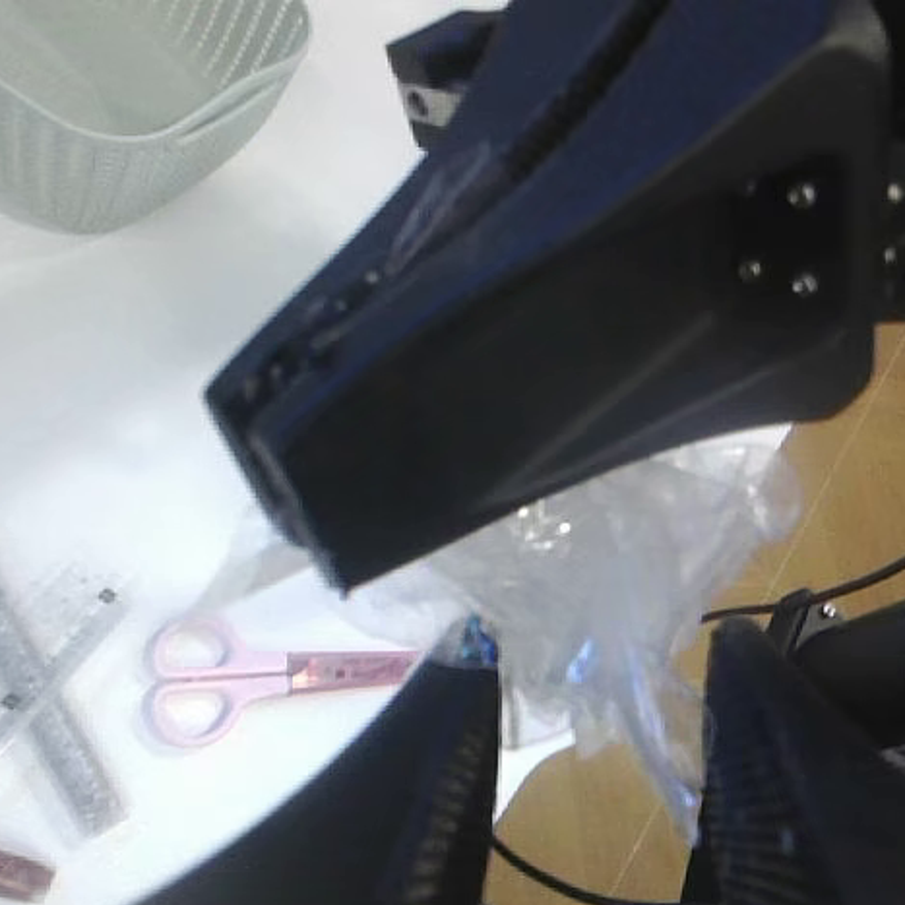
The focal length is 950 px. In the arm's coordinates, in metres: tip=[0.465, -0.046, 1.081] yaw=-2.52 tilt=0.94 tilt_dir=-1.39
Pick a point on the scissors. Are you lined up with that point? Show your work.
Scissors: pixel (245, 677)
Going straight down, the gripper lands at: (180, 829)
Gap right in the picture ≈ 0.014 m
Gap up in the picture ≈ 0.060 m
Picture right, in the arm's axes = (cos(yaw), sin(yaw)) = (cos(-2.52), sin(-2.52)) = (-0.813, -0.582)
Picture up, in the arm's axes = (-sin(yaw), cos(yaw)) = (0.582, -0.813)
Move = gap right × picture right + gap up × picture up = 0.014 × (-0.813, -0.582) + 0.060 × (0.582, -0.813) = (0.024, -0.057) m
Target = tip + move = (0.465, -0.046) + (0.024, -0.057) = (0.489, -0.103) m
Distance to move = √(0.024² + (-0.057)²) = 0.062 m
Lined up (within 0.02 m)? 0.062 ≥ 0.02, so no
